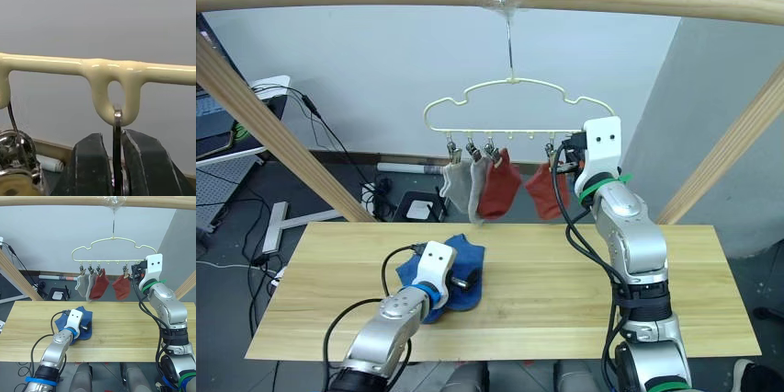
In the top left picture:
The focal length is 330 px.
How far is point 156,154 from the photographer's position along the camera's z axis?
82mm

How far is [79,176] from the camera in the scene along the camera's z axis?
0.244 feet

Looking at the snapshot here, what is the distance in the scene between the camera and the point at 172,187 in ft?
0.236

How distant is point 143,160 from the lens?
0.080 meters

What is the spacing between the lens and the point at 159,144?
0.087m

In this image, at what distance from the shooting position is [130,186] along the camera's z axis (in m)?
0.081

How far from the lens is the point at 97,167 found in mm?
77

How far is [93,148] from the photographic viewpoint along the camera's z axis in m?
0.085
